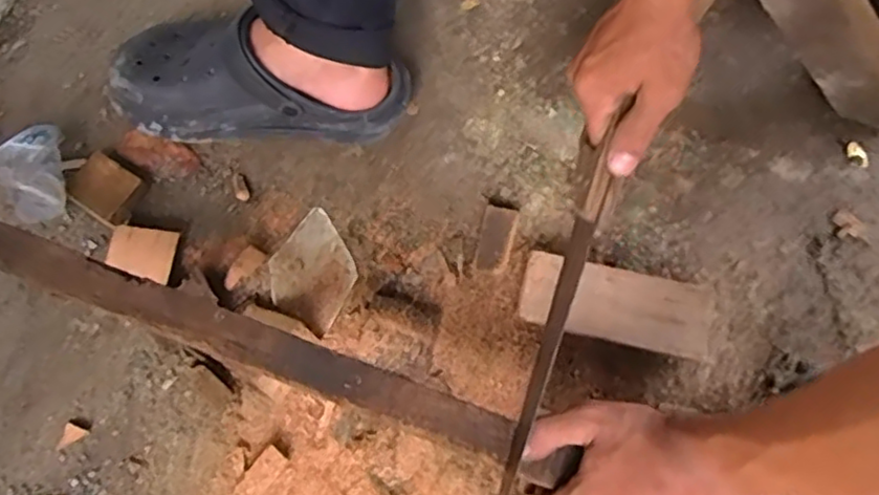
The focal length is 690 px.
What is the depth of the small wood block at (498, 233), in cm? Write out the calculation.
Edges: (502, 206), (488, 272)
Actual size: about 6.1 cm
Size in the image = sqrt((502 - 488)^2 + (272 - 206)^2) = 67 px
Distance from the camera = focal length * actual size / size in the image = 690 * 6.1 / 67 = 62.8 cm
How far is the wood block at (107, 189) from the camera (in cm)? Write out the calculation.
Edges: (71, 175), (132, 215)
Actual size: about 6.8 cm
Size in the image = sqrt((132 - 71)^2 + (215 - 175)^2) = 73 px
Distance from the camera = focal length * actual size / size in the image = 690 * 6.8 / 73 = 64.3 cm
